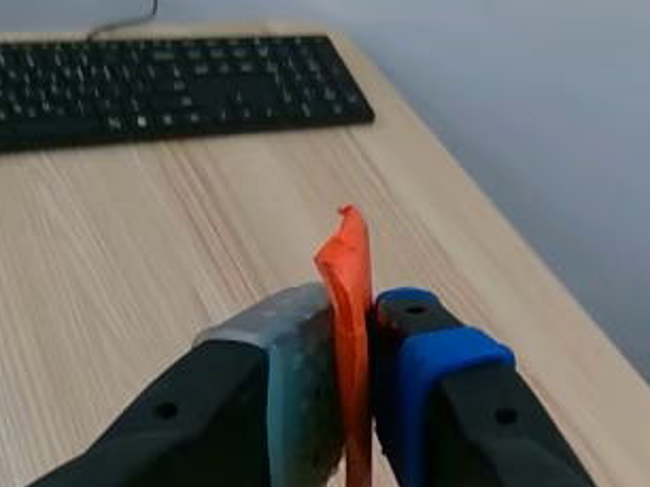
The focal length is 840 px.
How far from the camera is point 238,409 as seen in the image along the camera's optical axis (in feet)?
0.308

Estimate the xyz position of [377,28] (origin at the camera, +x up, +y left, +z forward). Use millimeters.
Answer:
(204, -51, 808)

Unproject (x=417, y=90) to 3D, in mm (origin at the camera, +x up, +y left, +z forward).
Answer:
(151, -93, 832)

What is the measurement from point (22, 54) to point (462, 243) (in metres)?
0.355

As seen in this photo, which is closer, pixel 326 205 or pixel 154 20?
pixel 326 205

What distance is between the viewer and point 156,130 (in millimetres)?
636

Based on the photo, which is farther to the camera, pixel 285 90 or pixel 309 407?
pixel 285 90

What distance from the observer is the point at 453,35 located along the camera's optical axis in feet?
2.587

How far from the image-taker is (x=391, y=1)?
2.585 feet

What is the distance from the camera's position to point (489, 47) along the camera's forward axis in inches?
30.89

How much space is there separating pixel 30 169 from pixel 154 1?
328 mm

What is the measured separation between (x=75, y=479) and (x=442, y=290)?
0.511 meters

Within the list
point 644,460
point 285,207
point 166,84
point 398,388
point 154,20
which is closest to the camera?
point 398,388

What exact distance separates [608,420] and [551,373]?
0.048 m

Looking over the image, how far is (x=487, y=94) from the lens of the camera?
813 millimetres

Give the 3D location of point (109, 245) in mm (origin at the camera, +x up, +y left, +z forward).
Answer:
(-2, 136, 555)

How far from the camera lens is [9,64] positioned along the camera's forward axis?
64.8cm

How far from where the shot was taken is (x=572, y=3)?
2.419 ft

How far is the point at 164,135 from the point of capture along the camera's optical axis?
2.100 feet

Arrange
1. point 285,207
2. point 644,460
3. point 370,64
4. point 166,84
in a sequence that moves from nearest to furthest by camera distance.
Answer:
point 644,460, point 285,207, point 166,84, point 370,64

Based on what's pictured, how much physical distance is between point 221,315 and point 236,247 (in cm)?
6.3

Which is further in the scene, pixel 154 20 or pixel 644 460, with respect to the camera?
pixel 154 20

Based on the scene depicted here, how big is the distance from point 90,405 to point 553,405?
10.95 inches
